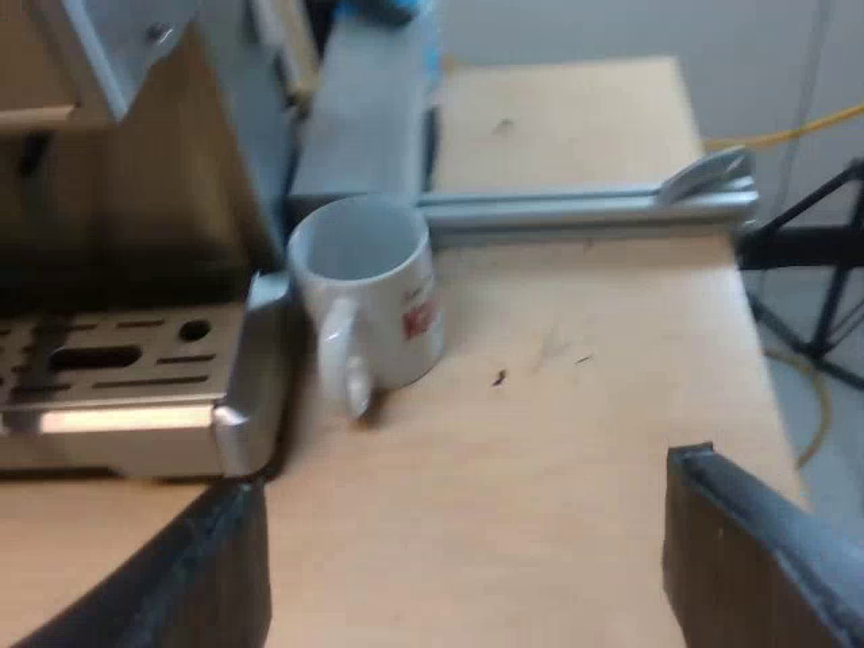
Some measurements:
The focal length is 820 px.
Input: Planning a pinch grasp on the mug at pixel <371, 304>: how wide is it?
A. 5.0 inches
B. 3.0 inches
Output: B
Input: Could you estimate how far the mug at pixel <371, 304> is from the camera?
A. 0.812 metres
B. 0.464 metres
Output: B
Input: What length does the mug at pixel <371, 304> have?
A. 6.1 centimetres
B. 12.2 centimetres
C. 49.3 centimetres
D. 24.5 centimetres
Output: B
